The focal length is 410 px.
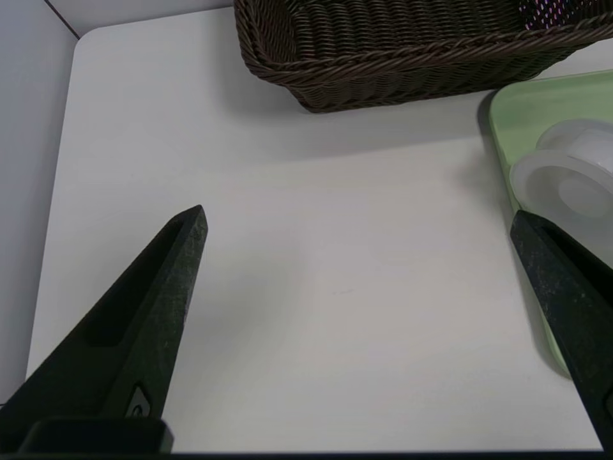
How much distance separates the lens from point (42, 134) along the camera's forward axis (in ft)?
1.420

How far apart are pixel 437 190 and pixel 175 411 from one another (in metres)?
0.284

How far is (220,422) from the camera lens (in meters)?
0.320

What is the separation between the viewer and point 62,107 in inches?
18.30

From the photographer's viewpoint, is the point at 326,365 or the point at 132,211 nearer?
the point at 326,365

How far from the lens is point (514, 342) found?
1.009 ft

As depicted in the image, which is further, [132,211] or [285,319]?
[132,211]

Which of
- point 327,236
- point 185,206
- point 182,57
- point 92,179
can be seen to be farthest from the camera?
point 182,57

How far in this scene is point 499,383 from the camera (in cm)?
29.9

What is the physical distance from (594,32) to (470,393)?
278 millimetres

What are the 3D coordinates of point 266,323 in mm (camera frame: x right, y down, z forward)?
(-32, 77, 342)

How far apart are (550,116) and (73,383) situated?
0.419 m

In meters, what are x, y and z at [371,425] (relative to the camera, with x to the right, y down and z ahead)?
(0.049, 0.146, 0.303)

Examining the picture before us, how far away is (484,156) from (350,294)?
17.6cm

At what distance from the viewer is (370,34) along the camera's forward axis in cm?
41.7

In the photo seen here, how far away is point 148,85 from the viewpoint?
0.451 metres

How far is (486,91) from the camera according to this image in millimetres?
389

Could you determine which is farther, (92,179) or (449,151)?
(92,179)

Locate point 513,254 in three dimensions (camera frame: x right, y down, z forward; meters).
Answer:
(0.172, 0.020, 0.331)

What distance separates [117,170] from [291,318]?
233mm

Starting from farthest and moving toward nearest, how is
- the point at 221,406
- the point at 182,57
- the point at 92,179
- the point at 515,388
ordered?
the point at 182,57, the point at 92,179, the point at 221,406, the point at 515,388

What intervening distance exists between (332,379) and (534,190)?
0.702 ft

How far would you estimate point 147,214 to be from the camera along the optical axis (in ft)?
1.296
